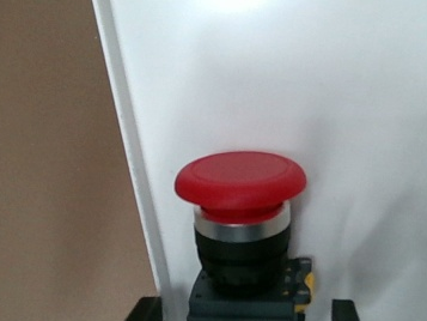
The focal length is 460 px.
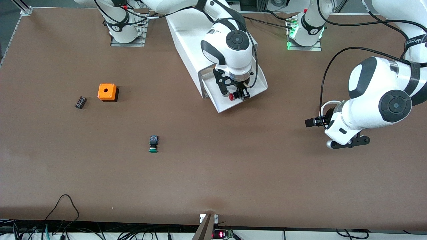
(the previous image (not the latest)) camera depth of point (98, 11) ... 5.9in
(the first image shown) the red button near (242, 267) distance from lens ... 5.6in
